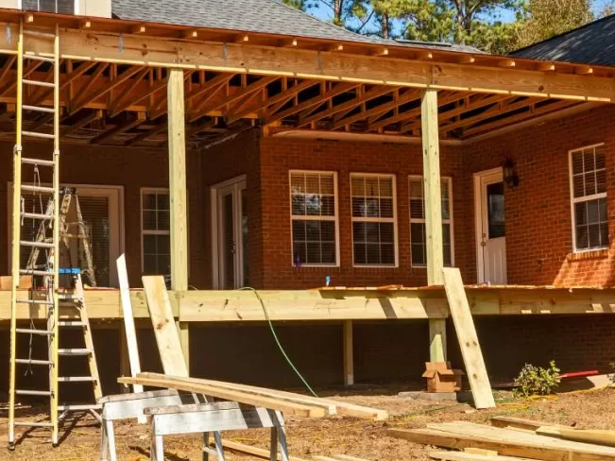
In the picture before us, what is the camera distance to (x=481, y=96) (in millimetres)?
15787

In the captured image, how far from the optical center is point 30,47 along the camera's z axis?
12.0 meters

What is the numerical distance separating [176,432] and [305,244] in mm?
11129

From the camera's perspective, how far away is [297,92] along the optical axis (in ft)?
48.0

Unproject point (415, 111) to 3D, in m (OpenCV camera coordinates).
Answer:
(1.63, -1.80, 16.37)

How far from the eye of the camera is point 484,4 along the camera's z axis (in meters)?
36.6

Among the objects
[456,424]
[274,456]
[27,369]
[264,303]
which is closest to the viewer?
[274,456]

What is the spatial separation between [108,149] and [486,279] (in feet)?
22.7

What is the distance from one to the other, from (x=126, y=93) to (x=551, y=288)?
640 cm

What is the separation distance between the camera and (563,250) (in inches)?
660

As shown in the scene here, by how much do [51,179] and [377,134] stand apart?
5.50 meters

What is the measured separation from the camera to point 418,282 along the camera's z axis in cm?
1860

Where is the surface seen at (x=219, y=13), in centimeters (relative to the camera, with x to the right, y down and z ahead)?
(-143, -354, 1751)

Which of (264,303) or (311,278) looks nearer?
(264,303)

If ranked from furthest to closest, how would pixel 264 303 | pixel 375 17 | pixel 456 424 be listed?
pixel 375 17 > pixel 264 303 > pixel 456 424

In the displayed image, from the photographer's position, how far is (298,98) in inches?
670

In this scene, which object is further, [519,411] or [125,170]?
[125,170]

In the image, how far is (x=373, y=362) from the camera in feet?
59.3

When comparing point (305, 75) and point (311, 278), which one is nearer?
point (305, 75)

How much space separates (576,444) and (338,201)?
9186 millimetres

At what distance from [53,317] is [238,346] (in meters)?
6.54

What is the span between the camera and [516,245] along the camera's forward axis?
1786 cm

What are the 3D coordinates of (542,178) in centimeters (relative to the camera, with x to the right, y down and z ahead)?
(374, -83, 1721)
